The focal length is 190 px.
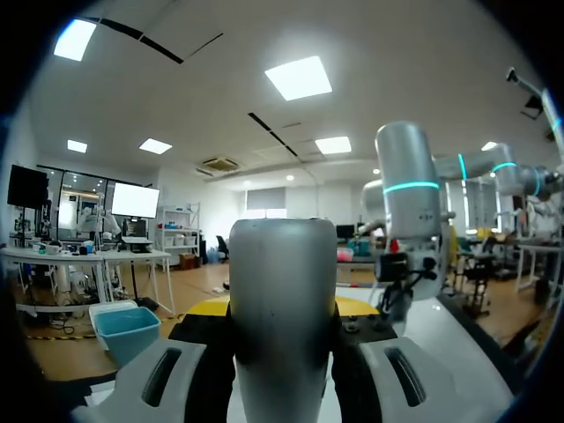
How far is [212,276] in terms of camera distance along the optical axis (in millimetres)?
3673

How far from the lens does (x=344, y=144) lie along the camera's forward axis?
10.645 ft

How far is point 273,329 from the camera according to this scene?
7.0 centimetres

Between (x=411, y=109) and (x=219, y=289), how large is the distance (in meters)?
4.13

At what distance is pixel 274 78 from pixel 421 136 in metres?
1.95

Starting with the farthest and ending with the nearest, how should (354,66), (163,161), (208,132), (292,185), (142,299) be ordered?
(292,185)
(163,161)
(208,132)
(142,299)
(354,66)

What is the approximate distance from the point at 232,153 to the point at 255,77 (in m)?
2.23

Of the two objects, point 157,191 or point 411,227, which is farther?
point 157,191

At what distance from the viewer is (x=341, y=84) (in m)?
1.69

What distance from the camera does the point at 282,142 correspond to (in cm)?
325.8

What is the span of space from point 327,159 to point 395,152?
13.159ft

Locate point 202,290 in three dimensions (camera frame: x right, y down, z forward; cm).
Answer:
(-140.6, 120.6, 273.1)

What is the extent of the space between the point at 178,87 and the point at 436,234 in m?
2.56

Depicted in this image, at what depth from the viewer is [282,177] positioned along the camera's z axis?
5.08 meters

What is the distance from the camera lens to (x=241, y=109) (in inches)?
87.08

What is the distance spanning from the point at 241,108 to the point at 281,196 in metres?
3.73

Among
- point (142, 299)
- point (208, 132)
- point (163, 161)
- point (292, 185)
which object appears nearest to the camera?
point (142, 299)

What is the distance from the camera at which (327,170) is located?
443.9cm

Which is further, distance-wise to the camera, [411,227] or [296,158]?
[296,158]

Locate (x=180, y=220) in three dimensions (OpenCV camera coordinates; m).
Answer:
(-2.920, 0.070, 4.550)

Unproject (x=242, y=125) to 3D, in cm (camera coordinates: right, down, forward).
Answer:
(-69.0, -146.3, 263.6)

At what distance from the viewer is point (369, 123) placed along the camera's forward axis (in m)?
2.46

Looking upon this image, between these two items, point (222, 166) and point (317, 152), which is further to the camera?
point (222, 166)
